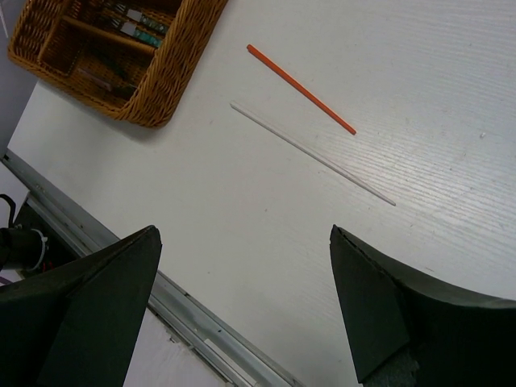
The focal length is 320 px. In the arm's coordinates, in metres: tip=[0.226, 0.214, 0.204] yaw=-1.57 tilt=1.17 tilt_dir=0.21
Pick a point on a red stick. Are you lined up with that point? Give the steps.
Red stick: pixel (268, 62)
Where the gripper would land if lowered vertically: (334, 256)
Error right in the picture ≈ -0.068 m
Error up in the picture ≈ 0.237 m
Picture right, in the arm's axes = (cos(yaw), sin(yaw)) = (cos(-1.57), sin(-1.57)) = (0.001, -1.000)
Picture up, in the arm's axes = (-sin(yaw), cos(yaw)) = (1.000, 0.001)
Move = error right * picture right + error up * picture up = -0.068 * (0.001, -1.000) + 0.237 * (1.000, 0.001) = (0.237, 0.068) m
Goal = tip + move = (0.226, 0.214) + (0.237, 0.068) = (0.463, 0.282) m
Length of the move = sqrt(0.237^2 + 0.068^2) = 0.247 m
Lined up (within 0.02 m)? 0.247 >= 0.02, so no
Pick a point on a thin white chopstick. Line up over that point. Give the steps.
Thin white chopstick: pixel (235, 105)
Where the gripper would land if lowered vertically: (334, 256)
Error right in the picture ≈ -0.113 m
Error up in the picture ≈ 0.189 m
Picture right, in the arm's axes = (cos(yaw), sin(yaw)) = (cos(-1.57), sin(-1.57)) = (0.001, -1.000)
Picture up, in the arm's axes = (-sin(yaw), cos(yaw)) = (1.000, 0.001)
Move = error right * picture right + error up * picture up = -0.113 * (0.001, -1.000) + 0.189 * (1.000, 0.001) = (0.189, 0.113) m
Goal = tip + move = (0.226, 0.214) + (0.189, 0.113) = (0.415, 0.327) m
Length of the move = sqrt(0.189^2 + 0.113^2) = 0.220 m
Already lined up (within 0.02 m)? 0.220 >= 0.02, so no
